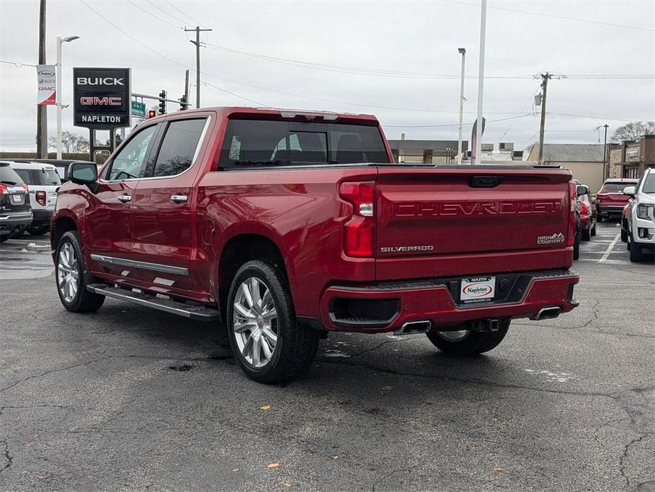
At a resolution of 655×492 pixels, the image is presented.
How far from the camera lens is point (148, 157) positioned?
6730 mm

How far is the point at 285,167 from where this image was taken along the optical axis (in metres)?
5.01

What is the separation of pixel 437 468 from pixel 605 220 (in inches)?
1206

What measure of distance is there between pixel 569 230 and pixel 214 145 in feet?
9.10

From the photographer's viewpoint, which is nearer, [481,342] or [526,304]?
[526,304]

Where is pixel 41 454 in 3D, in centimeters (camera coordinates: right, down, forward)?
(-151, 110, 392)

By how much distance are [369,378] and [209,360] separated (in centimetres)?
135

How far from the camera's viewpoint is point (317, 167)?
468cm

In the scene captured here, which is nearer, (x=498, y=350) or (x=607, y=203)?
(x=498, y=350)

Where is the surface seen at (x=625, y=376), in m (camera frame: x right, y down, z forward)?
(2.23, 0.97, 5.57)

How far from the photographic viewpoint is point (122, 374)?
5496 millimetres

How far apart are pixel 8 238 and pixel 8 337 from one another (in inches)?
454

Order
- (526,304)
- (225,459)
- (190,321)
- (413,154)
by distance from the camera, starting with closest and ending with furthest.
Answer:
1. (225,459)
2. (526,304)
3. (190,321)
4. (413,154)

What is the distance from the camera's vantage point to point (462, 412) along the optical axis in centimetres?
467

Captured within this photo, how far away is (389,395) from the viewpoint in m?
5.04

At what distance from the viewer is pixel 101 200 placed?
7234 millimetres

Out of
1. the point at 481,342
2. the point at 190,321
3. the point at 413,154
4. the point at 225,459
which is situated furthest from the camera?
the point at 413,154

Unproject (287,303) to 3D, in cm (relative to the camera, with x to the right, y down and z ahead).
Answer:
(-26, 38, 489)

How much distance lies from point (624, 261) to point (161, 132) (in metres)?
11.1

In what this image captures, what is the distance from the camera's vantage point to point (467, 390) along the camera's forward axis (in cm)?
516

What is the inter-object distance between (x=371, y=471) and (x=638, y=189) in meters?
12.7

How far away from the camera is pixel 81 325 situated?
24.2ft

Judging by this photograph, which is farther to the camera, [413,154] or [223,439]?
[413,154]
